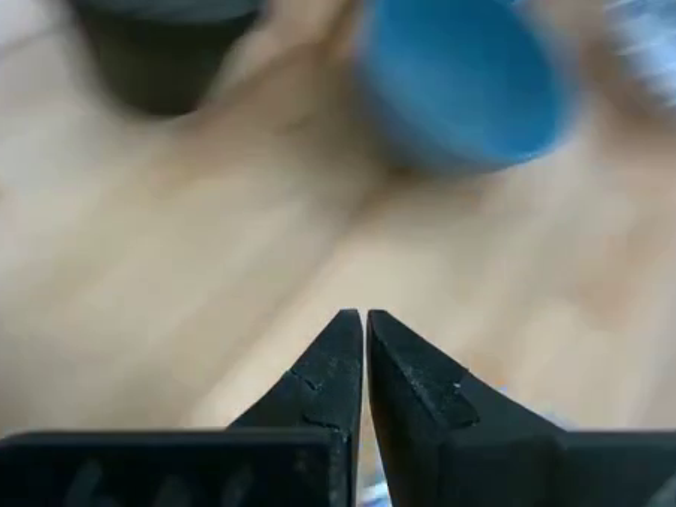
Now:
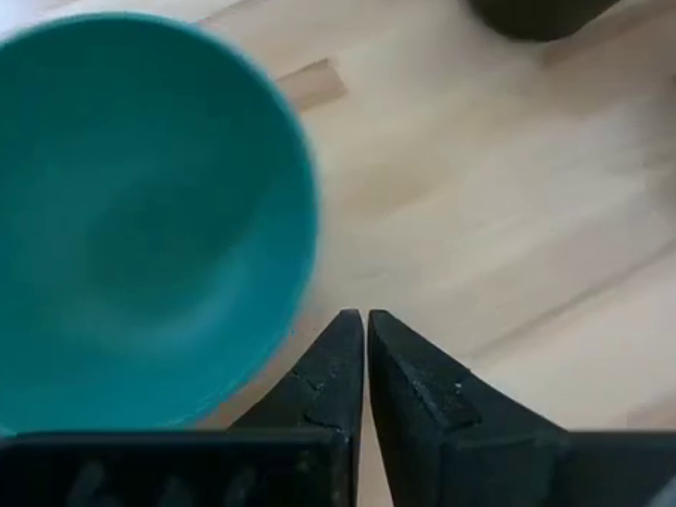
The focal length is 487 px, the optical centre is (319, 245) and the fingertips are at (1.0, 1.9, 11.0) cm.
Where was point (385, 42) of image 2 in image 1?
[21, 144]
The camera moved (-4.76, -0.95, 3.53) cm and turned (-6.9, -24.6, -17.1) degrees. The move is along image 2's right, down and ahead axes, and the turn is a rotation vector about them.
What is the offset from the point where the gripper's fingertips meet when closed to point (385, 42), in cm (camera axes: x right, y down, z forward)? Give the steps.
Same point in image 1: (21, 144)
Lens distortion: small
Corrected for the turn = (21, 144) rotated by (6.9, 24.6, 17.1) degrees = (297, 52)
Parallax in x = 297 - 385 = -88 px
Pixels from centre = 297 - 319 = -22 px
Depth = (focal length * move right - pixels from centre * move ahead) / parallax = (487 * (-4.76) - (-22) * 3.53) / (-88) = (-2318.12 - (-77.66)) / (-88) = -2240.46 / (-88) = 25.5 cm
Right of the camera = (x - centre x) * depth / focal length = (385 - 319) * 25.5 / 487 = 3.5 cm
Down from the camera = (y - centre y) * depth / focal length = (42 - 245) * 25.5 / 487 = -10.6 cm
From the fingertips = (right, down, depth) - fingertips = (3.5, -10.6, 25.5) - (1.0, 1.9, 11.0) = (2.5, -12.5, 14.5) cm
If I closed now, would that point be between the fingertips? no
